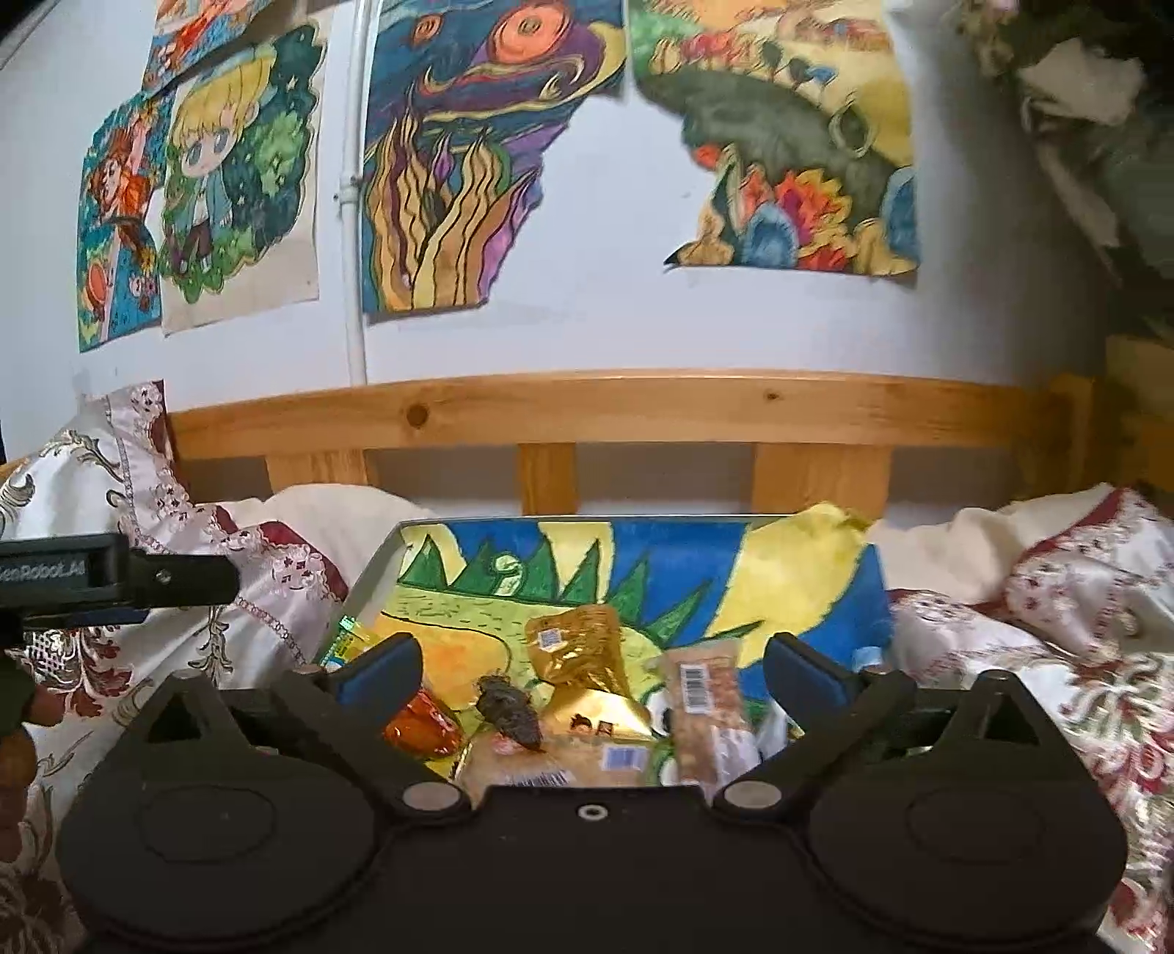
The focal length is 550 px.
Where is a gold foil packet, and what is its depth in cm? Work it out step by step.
Pixel: (572, 647)
Edge pixels: (531, 662), (620, 649)
Apparent size = sqrt((620 - 531)**2 + (662 - 649)**2) = 90 px
Real size ~ 5.5 cm
Distance from the camera = focal length * real size / apparent size = 550 * 5.5 / 90 = 33.6 cm
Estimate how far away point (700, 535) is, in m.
0.38
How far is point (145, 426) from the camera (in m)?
0.42
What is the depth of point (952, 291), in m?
0.40
